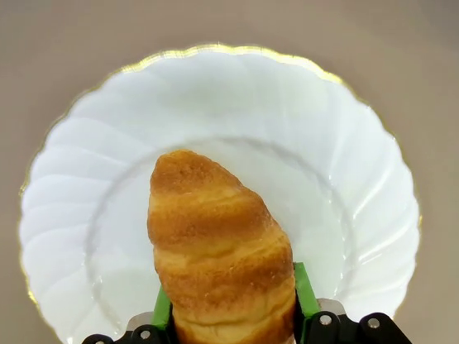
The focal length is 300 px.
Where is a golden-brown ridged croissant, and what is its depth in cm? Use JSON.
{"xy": [219, 248], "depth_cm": 11.1}
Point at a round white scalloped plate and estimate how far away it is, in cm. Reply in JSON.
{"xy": [351, 165], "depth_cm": 12.9}
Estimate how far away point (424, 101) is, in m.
0.126
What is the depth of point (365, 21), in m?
0.115
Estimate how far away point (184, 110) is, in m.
0.122
